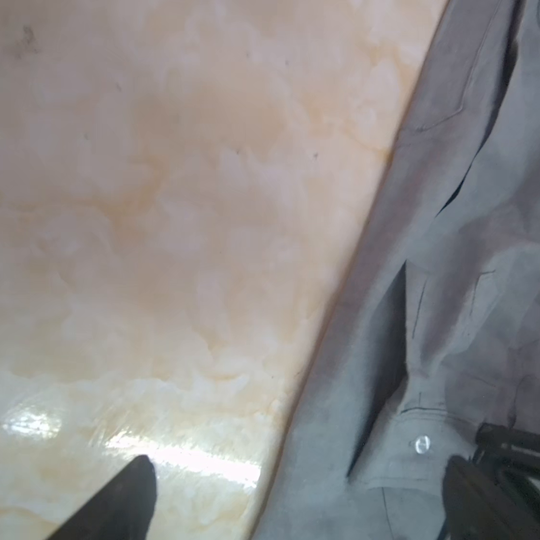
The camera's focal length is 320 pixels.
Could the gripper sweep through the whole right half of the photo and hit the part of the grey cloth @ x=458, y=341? yes
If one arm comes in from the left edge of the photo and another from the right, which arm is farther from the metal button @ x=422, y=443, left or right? left
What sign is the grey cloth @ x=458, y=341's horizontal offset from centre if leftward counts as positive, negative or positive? negative
